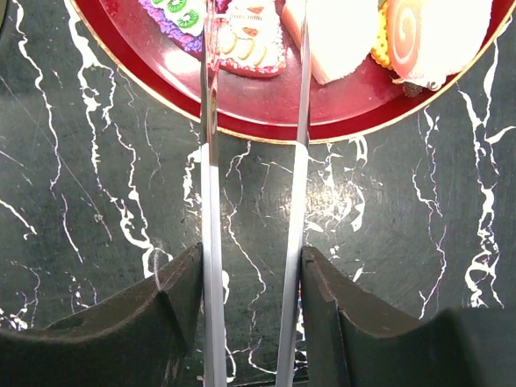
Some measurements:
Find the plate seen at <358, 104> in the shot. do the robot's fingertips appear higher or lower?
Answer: Lower
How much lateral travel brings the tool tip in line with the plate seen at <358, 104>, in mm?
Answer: 72 mm to the right
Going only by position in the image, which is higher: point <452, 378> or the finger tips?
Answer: The finger tips
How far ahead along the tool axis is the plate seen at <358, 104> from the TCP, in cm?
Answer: Approximately 14.7 cm
